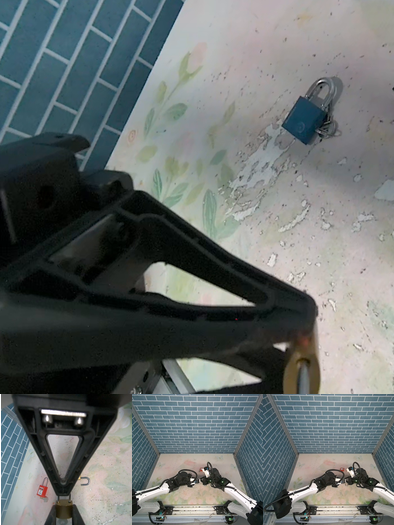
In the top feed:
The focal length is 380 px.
Along the camera's viewing axis, the spot at pixel 297,209 is 14 inches out.
Along the camera's viewing axis, the blue padlock at 304,121 is 14 inches out.
The distance separating the blue padlock at 304,121 and the spot at pixel 187,175 is roughly 7 inches.
Looking through the camera, the spot at pixel 276,73 is about 17 inches away.
The spot at pixel 207,337 is at a depth of 4 inches.
A string stretched from the spot at pixel 227,231 to the spot at pixel 281,379 would measure 12 inches.
The distance separating the spot at pixel 18,239 and the spot at pixel 297,209 is roughly 10 inches.
